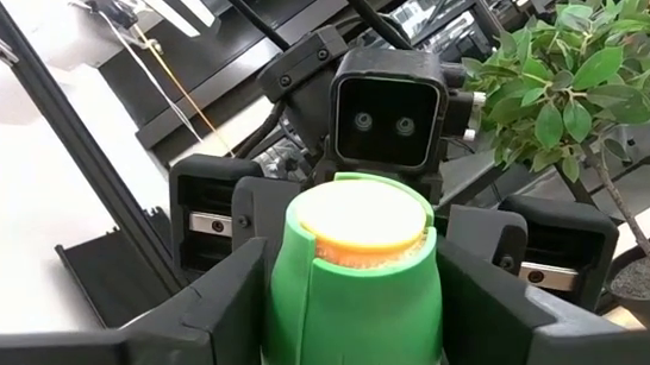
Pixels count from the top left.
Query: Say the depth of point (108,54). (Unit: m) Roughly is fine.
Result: 3.19 m.
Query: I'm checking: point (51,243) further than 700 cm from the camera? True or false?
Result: False.
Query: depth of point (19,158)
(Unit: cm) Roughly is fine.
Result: 275 cm.
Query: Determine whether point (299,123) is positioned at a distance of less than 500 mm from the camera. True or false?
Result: True.
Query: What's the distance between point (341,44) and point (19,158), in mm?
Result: 3385 mm.
